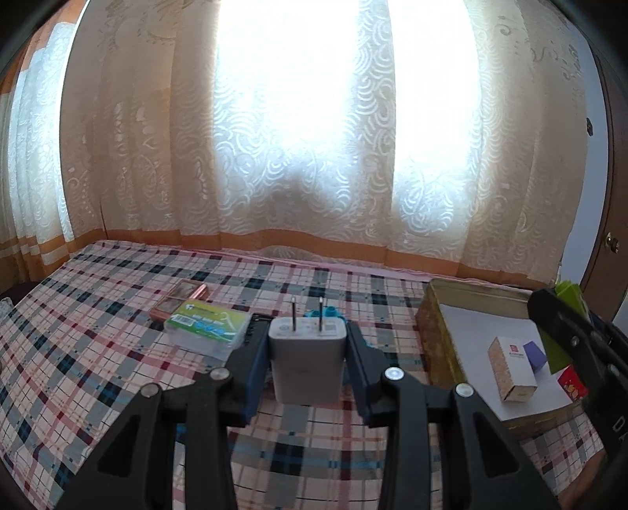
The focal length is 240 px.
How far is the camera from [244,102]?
270 millimetres

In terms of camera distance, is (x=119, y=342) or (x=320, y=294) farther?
(x=320, y=294)

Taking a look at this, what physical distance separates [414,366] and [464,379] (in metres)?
0.08

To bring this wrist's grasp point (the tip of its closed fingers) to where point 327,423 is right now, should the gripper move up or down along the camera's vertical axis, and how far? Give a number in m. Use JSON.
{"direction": "down", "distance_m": 0.086}

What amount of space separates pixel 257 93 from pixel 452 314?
0.40 m

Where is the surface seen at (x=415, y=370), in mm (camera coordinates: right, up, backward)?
(108, -102, -207)

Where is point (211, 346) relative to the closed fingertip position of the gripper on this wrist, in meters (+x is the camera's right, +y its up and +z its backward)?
(-0.084, -0.034, -0.063)

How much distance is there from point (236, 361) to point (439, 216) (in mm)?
354

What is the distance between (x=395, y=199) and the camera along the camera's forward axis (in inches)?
13.31

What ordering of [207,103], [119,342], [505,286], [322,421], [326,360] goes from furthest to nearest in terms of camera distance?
1. [505,286]
2. [207,103]
3. [119,342]
4. [322,421]
5. [326,360]

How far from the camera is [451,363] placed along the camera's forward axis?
160 millimetres

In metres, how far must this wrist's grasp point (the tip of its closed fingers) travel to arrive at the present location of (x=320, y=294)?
0.18

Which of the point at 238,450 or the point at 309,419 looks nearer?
the point at 238,450

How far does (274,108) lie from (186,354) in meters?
0.34

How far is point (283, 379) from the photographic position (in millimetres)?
114

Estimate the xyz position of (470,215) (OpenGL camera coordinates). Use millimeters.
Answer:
(263, 86, -315)

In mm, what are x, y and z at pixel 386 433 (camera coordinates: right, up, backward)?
(62, -130, -149)

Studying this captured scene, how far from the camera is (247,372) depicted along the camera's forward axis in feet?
0.27

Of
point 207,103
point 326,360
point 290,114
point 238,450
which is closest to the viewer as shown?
point 326,360

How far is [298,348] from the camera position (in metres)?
0.11

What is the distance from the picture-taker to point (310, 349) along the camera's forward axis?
0.11m

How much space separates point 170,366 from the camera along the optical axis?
0.18m

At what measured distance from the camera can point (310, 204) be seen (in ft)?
1.21

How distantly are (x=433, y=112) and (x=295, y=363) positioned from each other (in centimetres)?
34.9

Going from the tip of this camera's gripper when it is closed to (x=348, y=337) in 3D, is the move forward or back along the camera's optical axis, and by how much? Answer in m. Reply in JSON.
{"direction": "back", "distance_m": 0.025}

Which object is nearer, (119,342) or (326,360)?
(326,360)

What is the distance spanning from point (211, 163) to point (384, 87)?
26.6 cm
